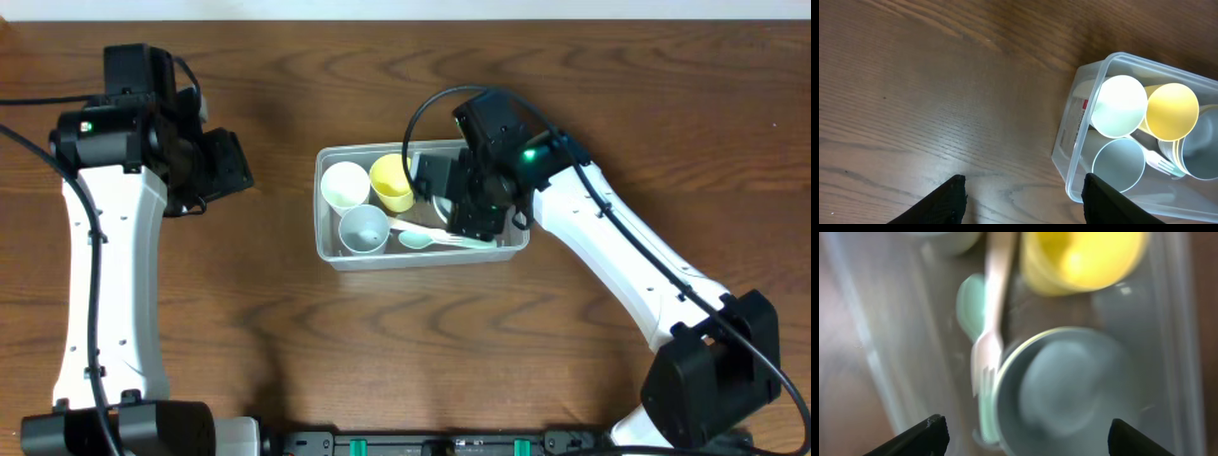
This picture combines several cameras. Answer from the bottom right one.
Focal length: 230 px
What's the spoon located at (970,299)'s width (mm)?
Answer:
It's about 26 mm across.
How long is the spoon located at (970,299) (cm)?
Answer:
5.8 cm.
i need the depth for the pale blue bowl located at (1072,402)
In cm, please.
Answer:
Looks like 20.9 cm.
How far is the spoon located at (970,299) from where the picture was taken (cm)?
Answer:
About 21.2 cm.
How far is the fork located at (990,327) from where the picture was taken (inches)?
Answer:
About 8.2 in from the camera.
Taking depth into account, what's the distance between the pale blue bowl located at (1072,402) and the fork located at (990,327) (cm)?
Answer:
The distance is about 10.4 cm.
